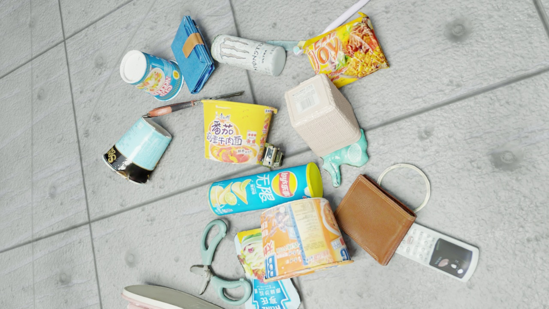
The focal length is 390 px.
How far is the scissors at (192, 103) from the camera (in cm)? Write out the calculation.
Edges: (142, 115), (243, 90)
True size parallel to the image plane ≈ 21.7 cm
Size in pixels = √((243 - 142)² + (115 - 90)²) = 104 px
Depth = focal length · true size / size in pixels = 390 · 21.7 / 104 = 81.4 cm
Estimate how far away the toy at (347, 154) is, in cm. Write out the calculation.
Edges: (322, 168), (366, 137)
True size parallel to the image plane ≈ 9.4 cm
Size in pixels = √((366 - 322)² + (168 - 137)²) = 54 px
Depth = focal length · true size / size in pixels = 390 · 9.4 / 54 = 67.9 cm
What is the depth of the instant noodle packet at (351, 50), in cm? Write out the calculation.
Edges: (313, 69), (377, 38)
True size parallel to the image plane ≈ 12.5 cm
Size in pixels = √((377 - 313)² + (69 - 38)²) = 71 px
Depth = focal length · true size / size in pixels = 390 · 12.5 / 71 = 68.7 cm
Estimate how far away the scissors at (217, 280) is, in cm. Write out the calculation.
Edges: (208, 223), (240, 304)
True size parallel to the image plane ≈ 17.1 cm
Size in pixels = √((240 - 208)² + (304 - 223)²) = 87 px
Depth = focal length · true size / size in pixels = 390 · 17.1 / 87 = 76.7 cm
